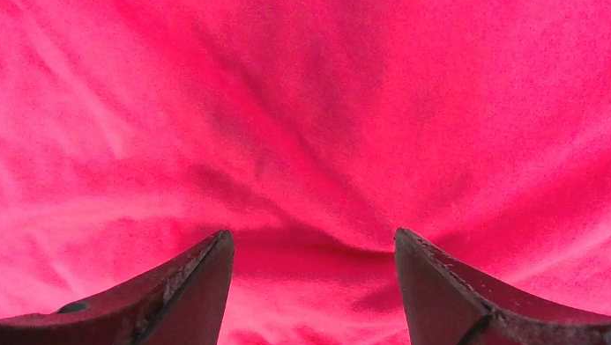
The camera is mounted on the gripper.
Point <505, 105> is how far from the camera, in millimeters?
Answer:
Point <505, 105> sits about 142 mm away.
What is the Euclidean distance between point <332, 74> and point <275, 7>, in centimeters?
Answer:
Roughly 3.2 cm in a straight line.
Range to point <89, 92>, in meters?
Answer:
Point <89, 92> sits about 0.163 m away.
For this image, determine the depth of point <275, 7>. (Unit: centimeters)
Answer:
Point <275, 7> sits about 14.5 cm away.
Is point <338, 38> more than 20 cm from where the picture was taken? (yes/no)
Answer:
No
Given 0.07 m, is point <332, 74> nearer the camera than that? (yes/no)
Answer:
No
